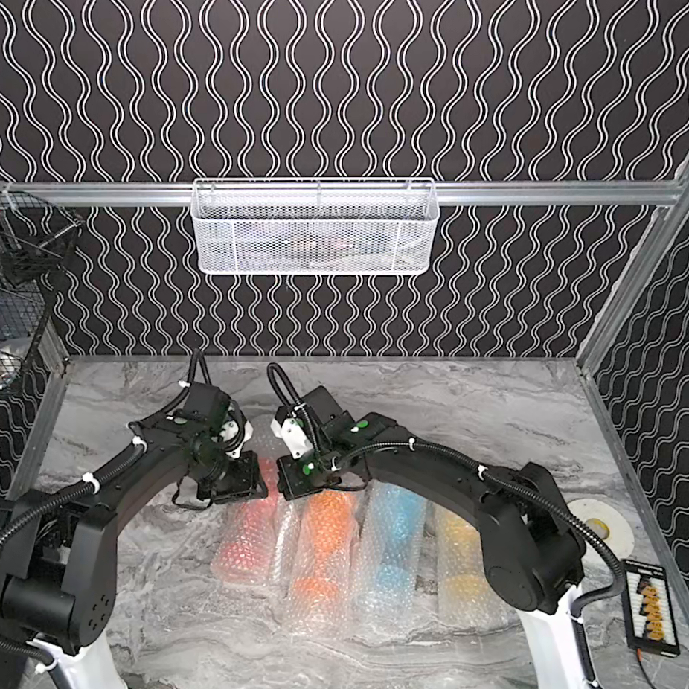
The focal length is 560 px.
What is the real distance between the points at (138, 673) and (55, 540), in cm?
39.6
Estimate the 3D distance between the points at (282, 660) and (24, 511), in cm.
49.6
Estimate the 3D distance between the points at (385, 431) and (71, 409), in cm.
73.4
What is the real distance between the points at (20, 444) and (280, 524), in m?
0.594
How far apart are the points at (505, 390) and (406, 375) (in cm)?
20.9
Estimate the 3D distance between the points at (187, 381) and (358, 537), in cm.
37.4
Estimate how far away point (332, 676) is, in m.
0.824
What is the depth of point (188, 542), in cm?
95.7
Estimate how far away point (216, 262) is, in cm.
92.2
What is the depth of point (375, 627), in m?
0.870
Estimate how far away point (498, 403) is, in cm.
115.9
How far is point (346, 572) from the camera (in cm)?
85.2
